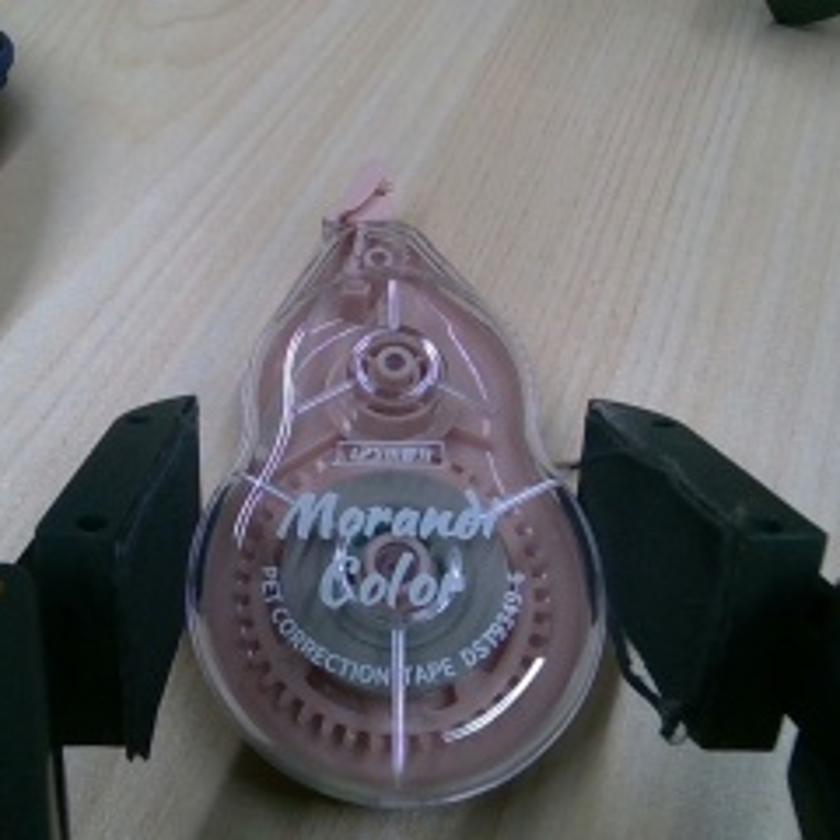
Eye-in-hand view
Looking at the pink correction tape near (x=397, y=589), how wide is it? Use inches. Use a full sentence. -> From the image, the width of the pink correction tape near (x=397, y=589) is estimated at 1.6 in.
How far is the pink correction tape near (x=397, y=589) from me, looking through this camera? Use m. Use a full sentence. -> Looking through the camera, the pink correction tape near (x=397, y=589) is about 0.076 m away.
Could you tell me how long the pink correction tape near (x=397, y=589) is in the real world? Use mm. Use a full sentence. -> Judging from the image, the pink correction tape near (x=397, y=589) is about 60 mm long.
